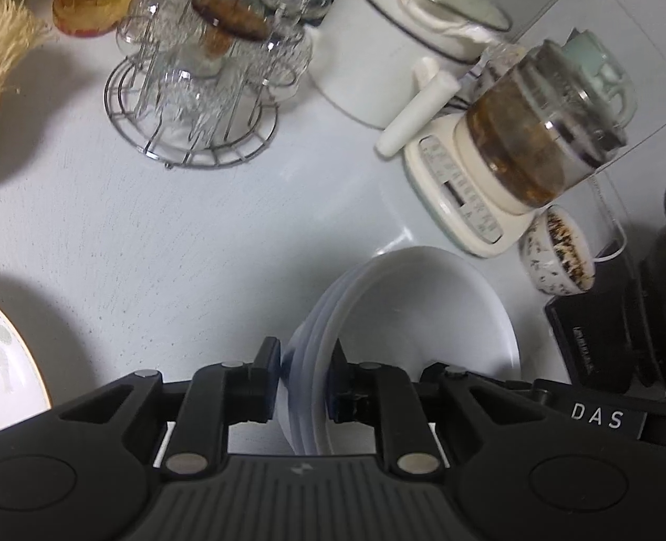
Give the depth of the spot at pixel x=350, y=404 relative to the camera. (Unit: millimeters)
About 106 millimeters.
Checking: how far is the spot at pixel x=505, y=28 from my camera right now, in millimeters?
About 314 millimeters.
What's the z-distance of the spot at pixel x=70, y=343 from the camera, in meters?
About 0.215 meters.
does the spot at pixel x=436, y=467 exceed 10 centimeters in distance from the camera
No.
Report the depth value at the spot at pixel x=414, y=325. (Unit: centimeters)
About 19.4 centimeters.
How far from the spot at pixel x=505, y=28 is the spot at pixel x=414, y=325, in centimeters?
About 32.4 centimeters.
